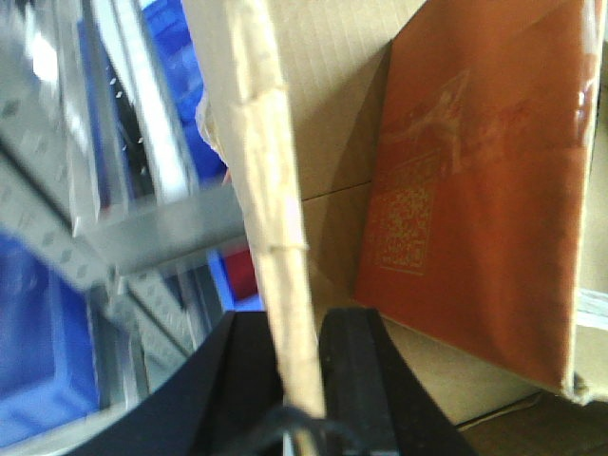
Please compute the straight-line distance between the flat orange-red package seen at 485,189 and the point at 407,151. Answer in millimetres. Answer: 80 millimetres
Estimate how far from the lens the point at 371,183 is. Answer in millimetres. Answer: 283 millimetres
How far off is the flat orange-red package seen at 485,189 from whoever took this picture? Answer in millimetres. Answer: 168 millimetres
The point at 267,151 and the point at 325,255: which of them is farther from the lens? Answer: The point at 325,255
